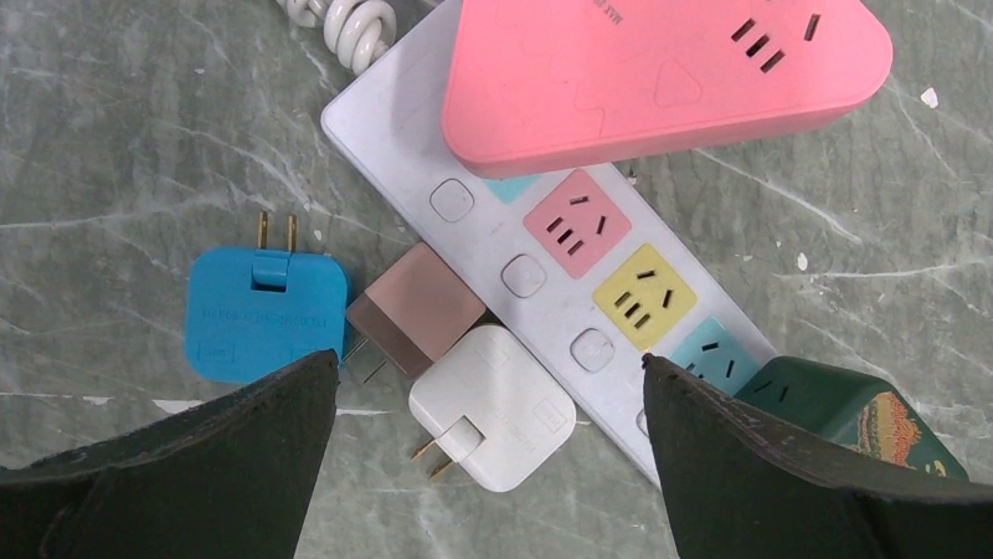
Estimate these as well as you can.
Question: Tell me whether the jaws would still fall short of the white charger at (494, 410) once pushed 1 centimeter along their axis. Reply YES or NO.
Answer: YES

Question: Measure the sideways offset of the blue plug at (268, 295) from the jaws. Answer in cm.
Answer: Left by 9.5 centimeters

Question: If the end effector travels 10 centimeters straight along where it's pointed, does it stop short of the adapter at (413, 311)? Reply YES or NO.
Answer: NO

